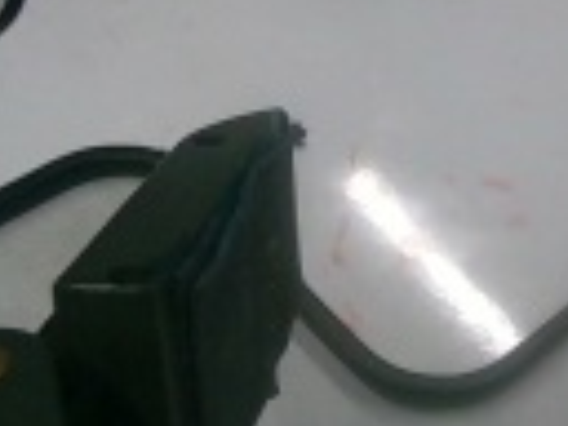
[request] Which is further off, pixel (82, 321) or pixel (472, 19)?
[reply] pixel (472, 19)
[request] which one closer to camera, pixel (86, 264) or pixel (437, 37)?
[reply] pixel (86, 264)
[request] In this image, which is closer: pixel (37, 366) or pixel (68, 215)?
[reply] pixel (37, 366)
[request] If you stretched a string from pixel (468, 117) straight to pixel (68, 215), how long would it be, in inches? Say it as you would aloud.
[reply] three inches
